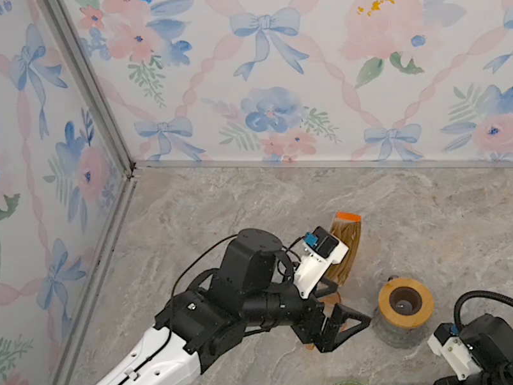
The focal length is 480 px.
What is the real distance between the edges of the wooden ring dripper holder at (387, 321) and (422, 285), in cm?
9.6
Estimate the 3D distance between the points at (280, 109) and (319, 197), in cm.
23.3
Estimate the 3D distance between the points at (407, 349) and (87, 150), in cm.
84.0
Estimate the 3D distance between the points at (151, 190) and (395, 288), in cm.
67.3
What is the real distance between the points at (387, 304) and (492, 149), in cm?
61.9
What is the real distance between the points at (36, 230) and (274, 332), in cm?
48.9
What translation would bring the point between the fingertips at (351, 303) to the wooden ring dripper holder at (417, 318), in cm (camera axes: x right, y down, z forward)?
12.4, 5.2, 13.2
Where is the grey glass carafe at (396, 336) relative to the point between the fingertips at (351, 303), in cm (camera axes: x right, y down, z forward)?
9.3, 9.4, 17.7
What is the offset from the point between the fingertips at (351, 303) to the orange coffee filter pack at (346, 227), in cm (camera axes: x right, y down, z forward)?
0.4, -10.6, 29.0
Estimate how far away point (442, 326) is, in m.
0.77
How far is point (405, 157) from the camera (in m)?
1.29
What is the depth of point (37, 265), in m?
0.92
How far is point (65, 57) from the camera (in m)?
1.00
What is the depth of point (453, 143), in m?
1.25
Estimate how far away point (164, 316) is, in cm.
52.9
